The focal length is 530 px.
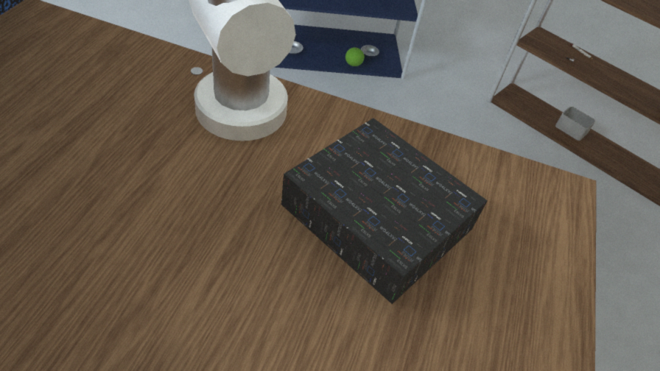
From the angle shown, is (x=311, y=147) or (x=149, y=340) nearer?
(x=149, y=340)

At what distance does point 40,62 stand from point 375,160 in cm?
53.2

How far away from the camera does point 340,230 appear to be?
1.960 feet

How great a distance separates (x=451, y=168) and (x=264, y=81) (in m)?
0.29

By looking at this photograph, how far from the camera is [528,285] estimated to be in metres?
0.64

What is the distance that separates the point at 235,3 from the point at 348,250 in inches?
12.17

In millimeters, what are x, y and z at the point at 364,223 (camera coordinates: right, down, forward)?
(39, 42, 592)

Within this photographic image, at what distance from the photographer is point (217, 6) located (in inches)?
24.12

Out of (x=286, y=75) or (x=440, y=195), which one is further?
(x=286, y=75)

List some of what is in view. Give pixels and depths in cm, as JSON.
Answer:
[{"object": "box", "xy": [381, 206], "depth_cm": 61.2}]

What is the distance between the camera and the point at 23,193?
636 mm

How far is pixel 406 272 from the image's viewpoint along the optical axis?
21.89 inches

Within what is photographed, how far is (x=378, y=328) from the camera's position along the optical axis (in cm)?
57.5

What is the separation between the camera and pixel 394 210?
0.61 meters

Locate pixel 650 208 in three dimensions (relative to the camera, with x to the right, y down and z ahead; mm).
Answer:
(1170, 85, 1934)

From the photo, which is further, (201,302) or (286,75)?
(286,75)

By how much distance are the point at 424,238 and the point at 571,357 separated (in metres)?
0.21

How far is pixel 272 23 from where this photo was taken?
0.62 metres
